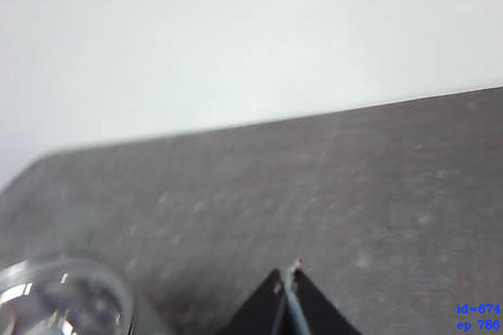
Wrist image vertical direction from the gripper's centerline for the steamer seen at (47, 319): Down
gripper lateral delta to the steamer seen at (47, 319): Left by 23.6 cm
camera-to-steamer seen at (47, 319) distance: 49.2 cm
